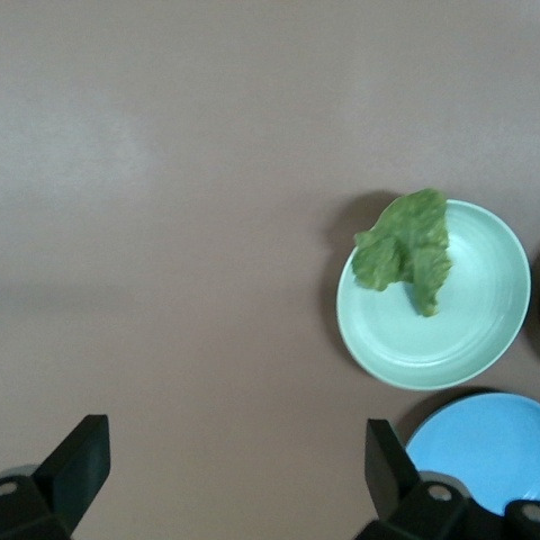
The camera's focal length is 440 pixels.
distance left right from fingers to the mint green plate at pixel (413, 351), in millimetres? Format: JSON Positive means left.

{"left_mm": -167}

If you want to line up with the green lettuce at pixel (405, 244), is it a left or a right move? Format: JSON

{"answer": "right"}

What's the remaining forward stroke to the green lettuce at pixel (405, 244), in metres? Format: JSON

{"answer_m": 0.268}

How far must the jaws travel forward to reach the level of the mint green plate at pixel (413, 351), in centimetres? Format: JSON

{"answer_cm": 29.8}

